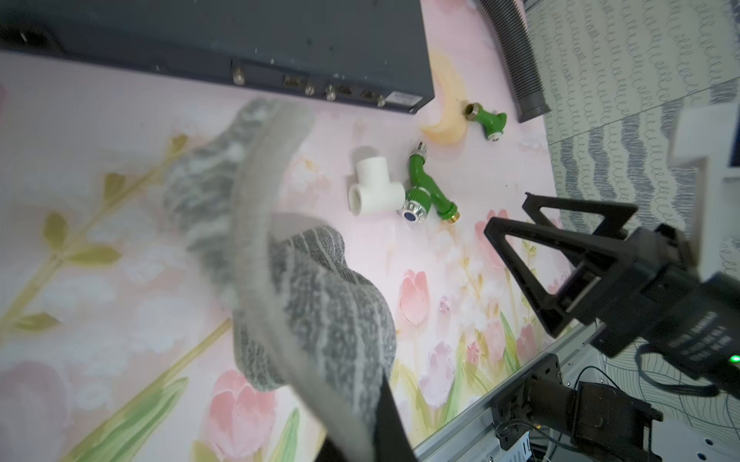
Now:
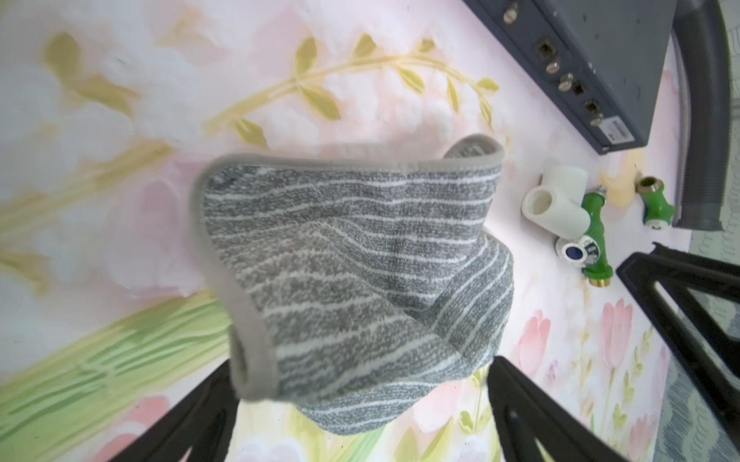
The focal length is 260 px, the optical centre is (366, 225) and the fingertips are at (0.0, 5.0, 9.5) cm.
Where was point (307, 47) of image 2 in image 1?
[53, 222]
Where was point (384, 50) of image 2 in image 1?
[135, 174]
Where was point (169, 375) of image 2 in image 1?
out of view
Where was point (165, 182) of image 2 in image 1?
out of view
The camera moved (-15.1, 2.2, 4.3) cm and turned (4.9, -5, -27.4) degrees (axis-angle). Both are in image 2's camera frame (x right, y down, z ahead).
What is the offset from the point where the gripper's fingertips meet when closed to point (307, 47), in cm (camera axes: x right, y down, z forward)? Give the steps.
In image 1: (53, 222)
Lens distortion: small
Corrected for the turn = (53, 222) rotated by (-4.9, 5, 27.4) degrees = (135, 119)
Shift in x = 135 - 307 = -172 px
Pixels from centre = 135 - 366 = -231 px
Depth = (focal length * move right - pixels from centre * move ahead) / shift = (260 * (-15.1) - (-231) * 4.3) / (-172) = (-3926 - (-993.3)) / (-172) = -2932.7 / (-172) = 17.1 cm
Right of the camera ≈ -3.8 cm
Down from the camera ≈ -11.0 cm
Offset = (right, down, depth) - fingertips = (-3.8, -11.0, 17.1) - (0.0, 5.0, 9.5) = (-3.8, -16.0, 7.6) cm
If I closed now, would that point be between the fingertips? no
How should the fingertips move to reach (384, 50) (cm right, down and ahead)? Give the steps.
In image 1: (135, 174)
Lens distortion: small
Corrected for the turn = (135, 174) rotated by (-4.9, 5, 27.4) degrees = (216, 112)
Shift in x = 216 - 384 = -168 px
Pixels from centre = 216 - 366 = -150 px
Depth = (focal length * move right - pixels from centre * move ahead) / shift = (260 * (-15.1) - (-150) * 4.3) / (-168) = (-3926 - (-645)) / (-168) = -3281 / (-168) = 19.5 cm
Right of the camera ≈ 1.4 cm
Down from the camera ≈ -12.4 cm
Offset = (right, down, depth) - fingertips = (1.4, -12.4, 19.5) - (0.0, 5.0, 9.5) = (1.4, -17.4, 10.0) cm
If I closed now, would that point be between the fingertips? no
